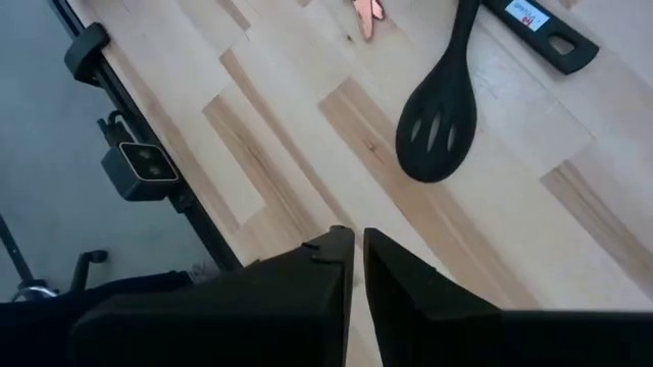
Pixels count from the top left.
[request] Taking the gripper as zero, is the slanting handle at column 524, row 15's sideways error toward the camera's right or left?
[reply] right
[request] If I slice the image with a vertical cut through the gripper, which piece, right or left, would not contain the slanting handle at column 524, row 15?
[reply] left
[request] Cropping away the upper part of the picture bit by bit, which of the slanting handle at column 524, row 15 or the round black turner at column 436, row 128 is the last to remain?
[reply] the round black turner
